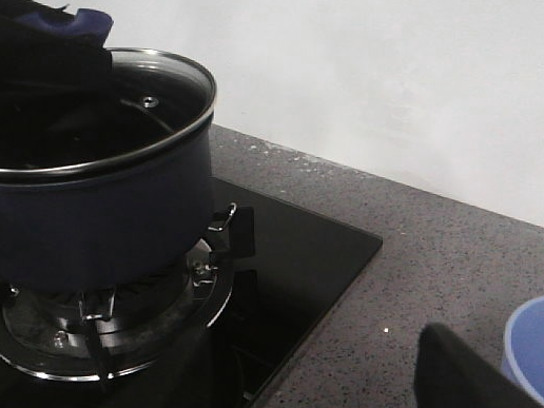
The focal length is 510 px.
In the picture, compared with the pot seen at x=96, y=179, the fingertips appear lower.
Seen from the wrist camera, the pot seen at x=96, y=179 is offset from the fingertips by 11.1 cm left.
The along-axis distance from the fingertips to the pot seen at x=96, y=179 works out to 15.3 cm.
